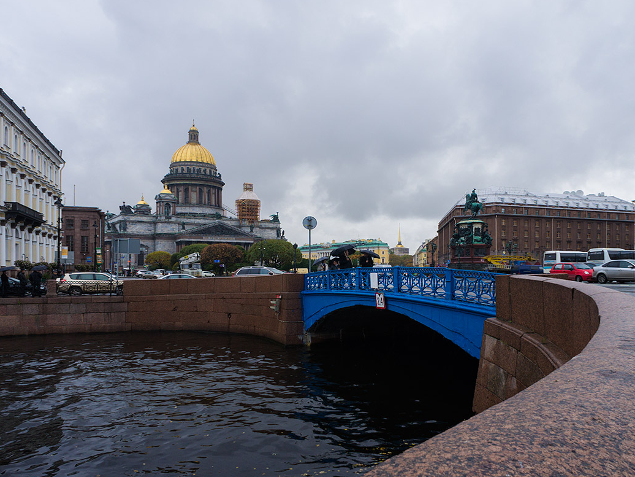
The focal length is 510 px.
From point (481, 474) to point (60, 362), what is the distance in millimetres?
17470

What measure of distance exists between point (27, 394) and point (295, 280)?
8975 mm

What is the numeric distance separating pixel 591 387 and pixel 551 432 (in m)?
0.48

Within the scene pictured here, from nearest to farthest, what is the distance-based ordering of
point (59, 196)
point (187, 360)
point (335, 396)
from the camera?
point (335, 396) → point (187, 360) → point (59, 196)

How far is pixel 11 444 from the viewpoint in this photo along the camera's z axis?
9.08 metres

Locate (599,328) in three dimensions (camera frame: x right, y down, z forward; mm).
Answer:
(1684, 535, 2969)

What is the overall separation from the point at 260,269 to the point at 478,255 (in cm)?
1179

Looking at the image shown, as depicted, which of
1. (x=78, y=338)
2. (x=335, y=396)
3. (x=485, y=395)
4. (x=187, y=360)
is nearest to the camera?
(x=485, y=395)

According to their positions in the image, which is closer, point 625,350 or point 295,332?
point 625,350

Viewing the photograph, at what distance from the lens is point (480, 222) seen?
80.4 feet

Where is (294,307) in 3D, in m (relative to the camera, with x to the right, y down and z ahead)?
(-0.80, 2.50, 18.52)

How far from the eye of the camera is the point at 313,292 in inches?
693

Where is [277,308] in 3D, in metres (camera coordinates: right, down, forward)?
(-1.43, 2.55, 18.76)

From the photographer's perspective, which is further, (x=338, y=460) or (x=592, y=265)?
(x=592, y=265)

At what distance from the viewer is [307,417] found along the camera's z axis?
34.0 feet

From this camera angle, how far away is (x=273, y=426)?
981 centimetres

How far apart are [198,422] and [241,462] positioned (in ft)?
7.37

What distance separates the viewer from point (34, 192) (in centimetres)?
4544

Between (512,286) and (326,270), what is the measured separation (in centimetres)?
1194

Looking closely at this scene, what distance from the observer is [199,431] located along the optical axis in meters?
9.49

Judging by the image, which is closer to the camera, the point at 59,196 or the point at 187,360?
the point at 187,360

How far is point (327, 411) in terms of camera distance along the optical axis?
1079 cm

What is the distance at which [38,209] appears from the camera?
46.9 m
